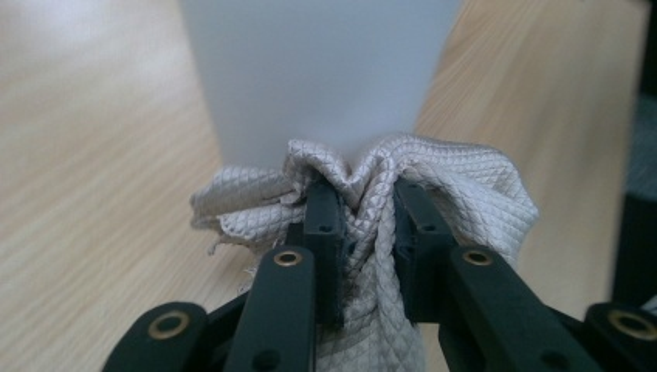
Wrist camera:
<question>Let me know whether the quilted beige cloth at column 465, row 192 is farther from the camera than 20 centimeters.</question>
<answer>no</answer>
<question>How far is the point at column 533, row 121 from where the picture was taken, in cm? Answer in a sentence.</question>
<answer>The camera is separated from the point at column 533, row 121 by 22.3 centimeters.</answer>
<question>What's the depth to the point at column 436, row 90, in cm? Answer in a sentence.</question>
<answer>Measured from the camera, the point at column 436, row 90 is 23.1 centimeters away.</answer>
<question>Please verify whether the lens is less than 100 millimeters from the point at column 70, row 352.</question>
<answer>no</answer>
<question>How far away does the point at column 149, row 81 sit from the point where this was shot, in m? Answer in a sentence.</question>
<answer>The camera is separated from the point at column 149, row 81 by 0.212 meters.</answer>
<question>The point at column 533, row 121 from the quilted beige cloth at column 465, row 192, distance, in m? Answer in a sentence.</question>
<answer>distance from the point at column 533, row 121 to the quilted beige cloth at column 465, row 192 is roughly 0.171 meters</answer>
